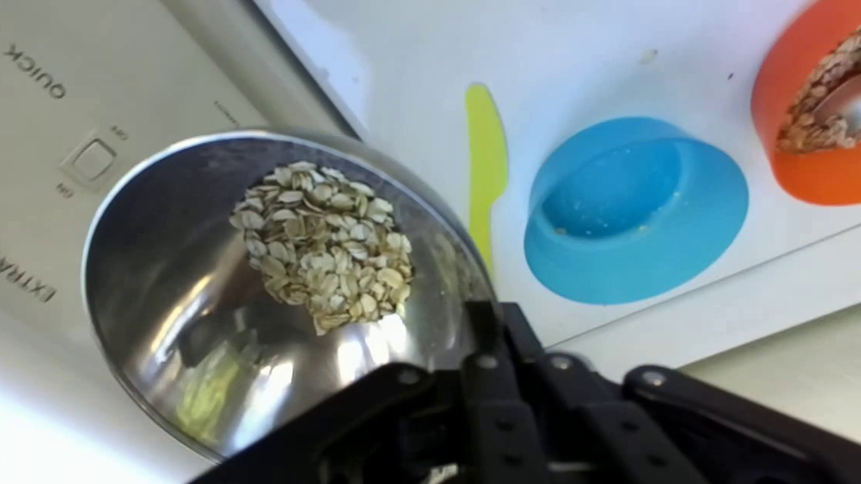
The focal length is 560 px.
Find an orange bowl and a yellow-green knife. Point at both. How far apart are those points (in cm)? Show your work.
Orange bowl: at (819, 181), depth ≈ 31.2 cm
Yellow-green knife: at (485, 169), depth ≈ 34.1 cm
Difference across the image ≈ 18.1 cm
Depth difference = 34.1 − 31.2 = 2.9 cm
Distance = √(difference across the image² + depth difference²) = √(18.1² + 2.9²) = 18.3 cm
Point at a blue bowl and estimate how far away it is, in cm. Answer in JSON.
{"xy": [627, 268], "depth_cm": 36.3}
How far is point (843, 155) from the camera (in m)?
0.32
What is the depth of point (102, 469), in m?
0.24
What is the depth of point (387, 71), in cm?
29.9
